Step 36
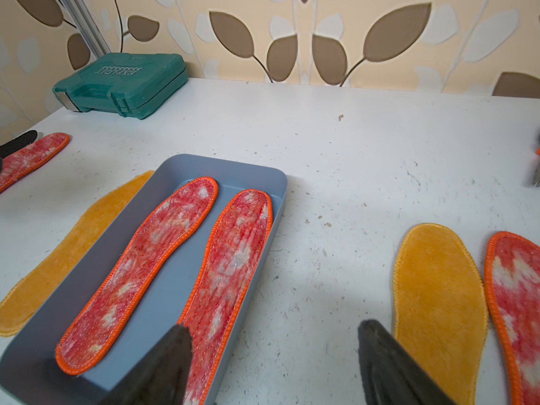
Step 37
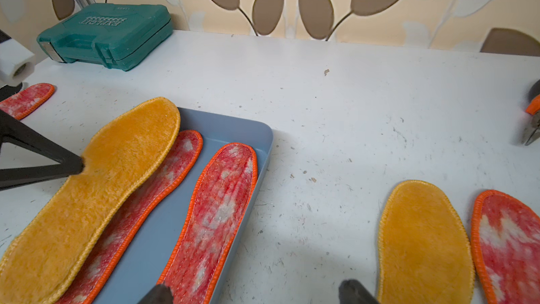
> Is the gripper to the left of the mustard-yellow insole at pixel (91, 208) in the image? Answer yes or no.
No
